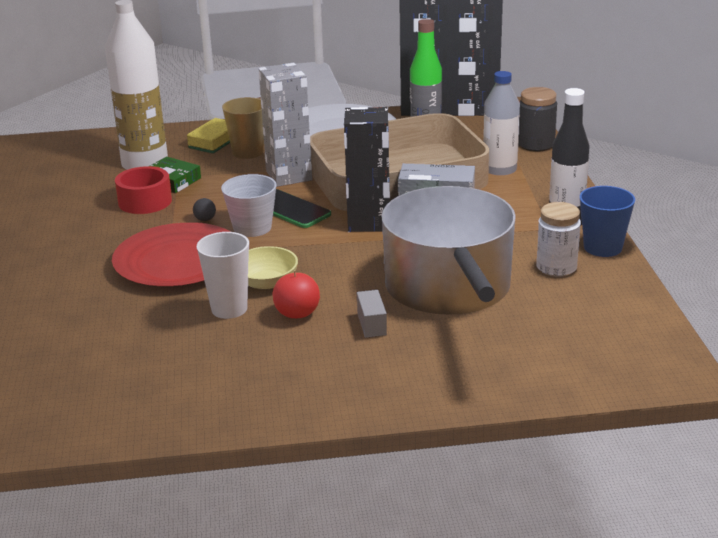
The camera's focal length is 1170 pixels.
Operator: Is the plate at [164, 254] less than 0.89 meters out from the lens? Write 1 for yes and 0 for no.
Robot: 0
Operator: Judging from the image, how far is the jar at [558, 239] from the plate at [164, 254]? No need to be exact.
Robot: 0.6 meters
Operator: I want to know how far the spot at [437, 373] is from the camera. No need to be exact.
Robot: 1.6 meters
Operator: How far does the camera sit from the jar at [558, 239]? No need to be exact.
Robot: 1.8 meters
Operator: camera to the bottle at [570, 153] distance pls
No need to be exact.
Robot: 1.9 meters
